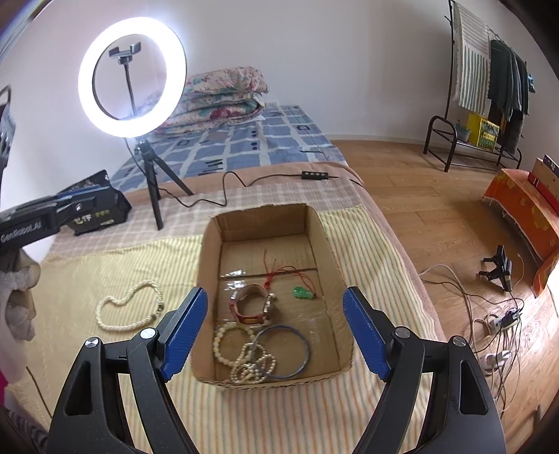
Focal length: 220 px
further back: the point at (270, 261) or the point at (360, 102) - the point at (360, 102)
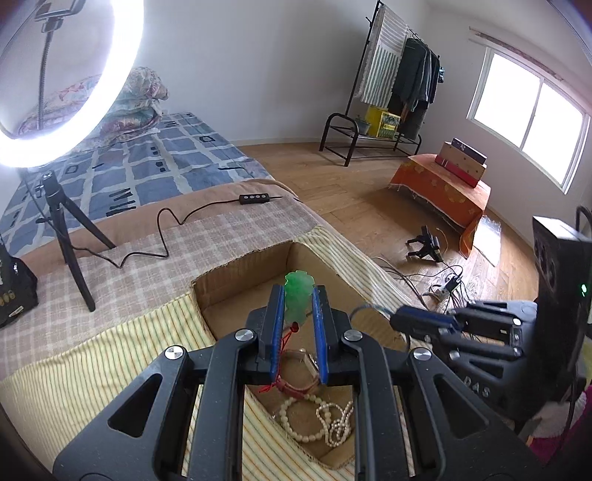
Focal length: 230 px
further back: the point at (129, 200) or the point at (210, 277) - the point at (129, 200)
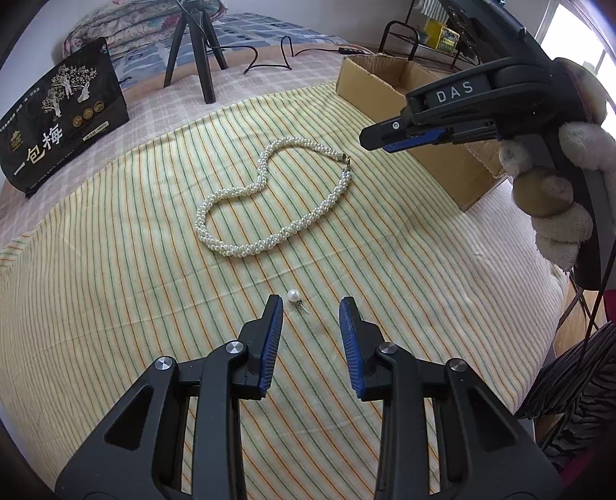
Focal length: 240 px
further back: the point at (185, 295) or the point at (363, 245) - the point at (363, 245)
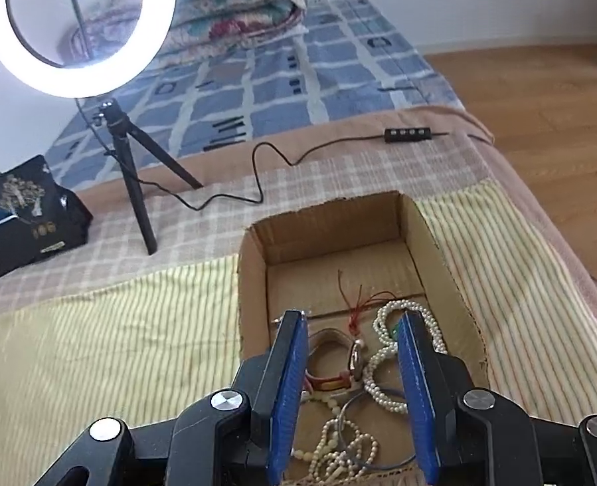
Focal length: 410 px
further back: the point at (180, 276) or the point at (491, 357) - the point at (180, 276)
